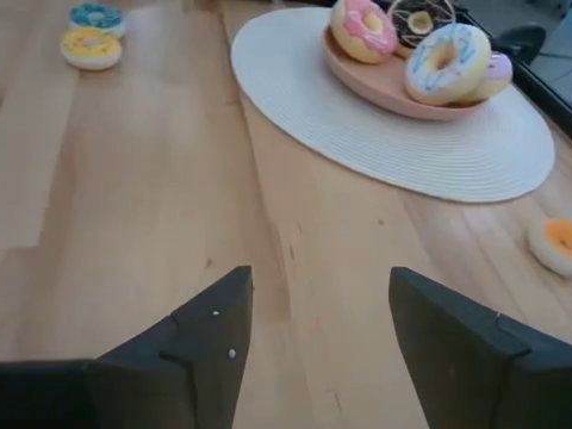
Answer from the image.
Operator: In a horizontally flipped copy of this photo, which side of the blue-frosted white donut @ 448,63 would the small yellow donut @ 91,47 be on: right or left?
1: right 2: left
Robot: 1
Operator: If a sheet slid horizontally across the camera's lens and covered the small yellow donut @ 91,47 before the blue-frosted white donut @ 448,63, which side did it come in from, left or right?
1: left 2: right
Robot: 1
